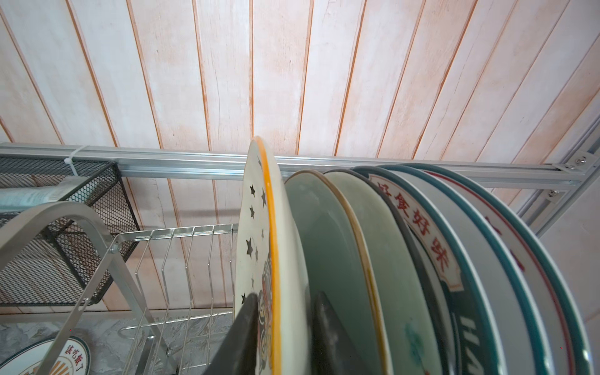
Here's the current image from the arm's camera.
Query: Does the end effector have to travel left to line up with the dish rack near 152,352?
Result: yes
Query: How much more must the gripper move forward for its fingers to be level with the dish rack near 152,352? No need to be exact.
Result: Estimated 11 cm.
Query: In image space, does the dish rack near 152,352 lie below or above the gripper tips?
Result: In the photo, the dish rack near 152,352 is below the gripper tips.
